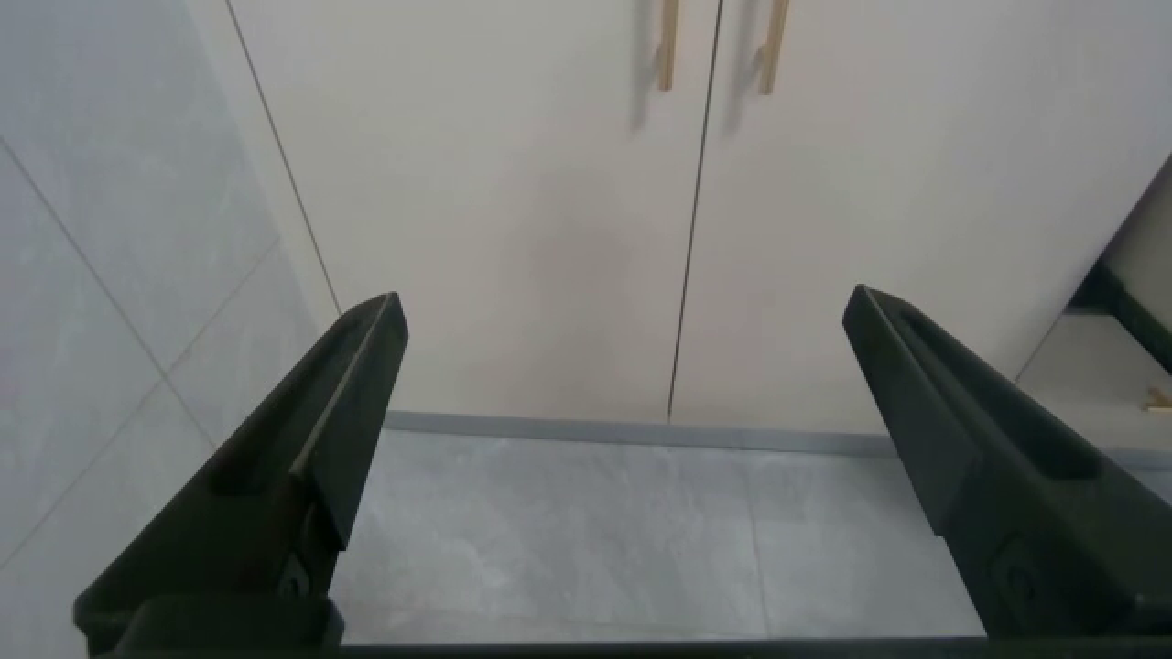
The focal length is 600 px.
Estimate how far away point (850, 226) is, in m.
0.549
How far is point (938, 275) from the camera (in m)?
0.575
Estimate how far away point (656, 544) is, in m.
0.762
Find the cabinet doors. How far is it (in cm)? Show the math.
Location: (713, 218)
Edges: (696, 217), (1125, 217)
Span in pixels = 1125 - 696 = 429 px
Actual span ~ 37.3 cm
Depth = focal length * actual span / span in pixels = 600 * 37.3 / 429 = 52.2 cm
